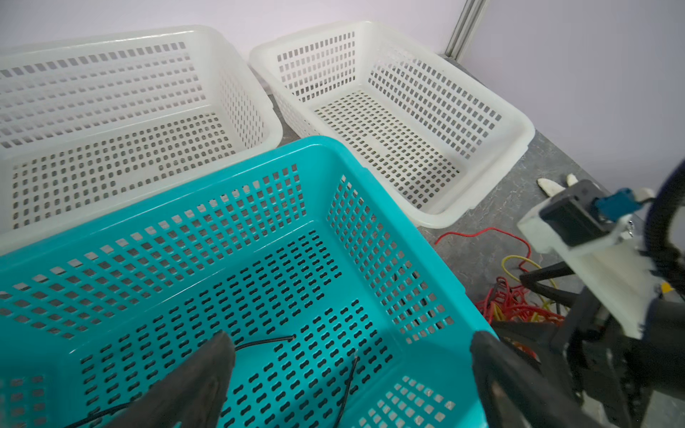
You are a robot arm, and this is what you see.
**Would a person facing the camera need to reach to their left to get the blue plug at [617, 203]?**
yes

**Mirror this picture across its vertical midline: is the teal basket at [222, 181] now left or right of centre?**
right

